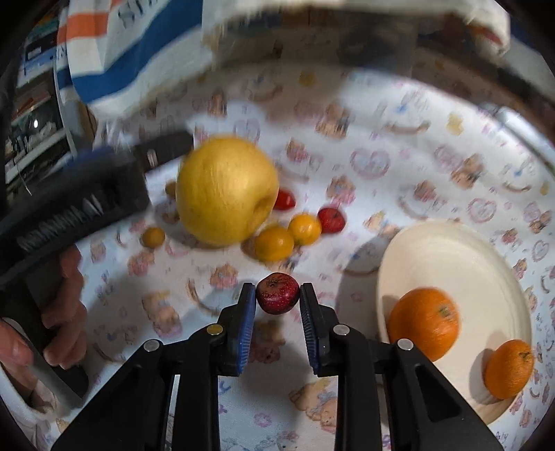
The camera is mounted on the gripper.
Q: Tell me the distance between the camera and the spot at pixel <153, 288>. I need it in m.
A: Approximately 0.150m
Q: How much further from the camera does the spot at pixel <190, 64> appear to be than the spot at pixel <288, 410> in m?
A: Approximately 0.044m
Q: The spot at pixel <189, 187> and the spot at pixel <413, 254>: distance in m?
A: Approximately 0.179m
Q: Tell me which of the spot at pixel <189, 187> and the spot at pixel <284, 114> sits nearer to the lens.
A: The spot at pixel <189, 187>
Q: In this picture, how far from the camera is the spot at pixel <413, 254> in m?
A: Approximately 0.150m
